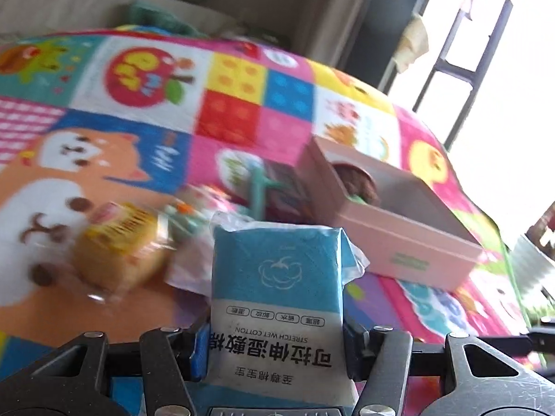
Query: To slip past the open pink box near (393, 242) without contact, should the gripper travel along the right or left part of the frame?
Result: left
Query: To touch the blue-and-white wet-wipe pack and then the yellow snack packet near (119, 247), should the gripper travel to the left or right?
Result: left
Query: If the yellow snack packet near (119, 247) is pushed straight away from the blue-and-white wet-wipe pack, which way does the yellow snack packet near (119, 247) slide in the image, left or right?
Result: left
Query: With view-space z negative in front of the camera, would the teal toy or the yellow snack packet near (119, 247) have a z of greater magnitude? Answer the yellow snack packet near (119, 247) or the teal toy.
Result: the teal toy
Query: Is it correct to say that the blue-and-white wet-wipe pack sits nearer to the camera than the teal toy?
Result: yes
